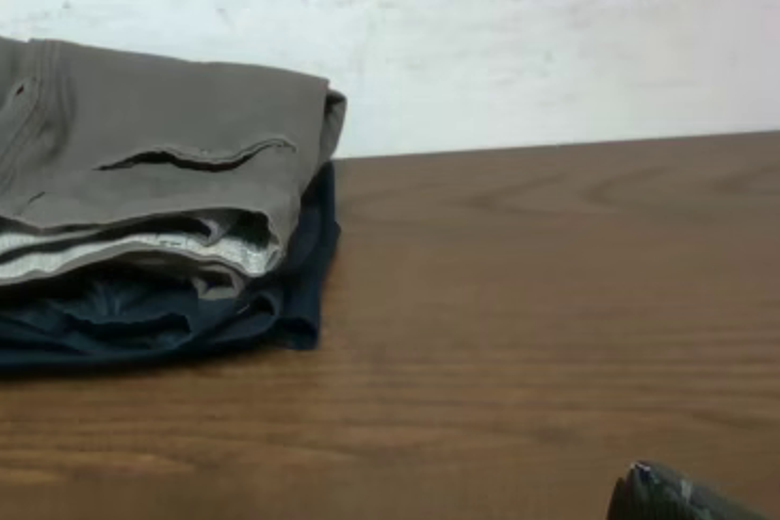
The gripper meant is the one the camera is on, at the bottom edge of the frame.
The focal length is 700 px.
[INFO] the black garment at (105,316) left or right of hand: Left
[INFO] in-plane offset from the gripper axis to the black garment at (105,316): 93 mm left / 109 mm down
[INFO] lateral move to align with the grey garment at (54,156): 144 mm left
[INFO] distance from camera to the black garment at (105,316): 350 mm
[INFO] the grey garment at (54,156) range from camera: 423 mm
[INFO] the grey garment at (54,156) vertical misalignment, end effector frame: 59 mm down
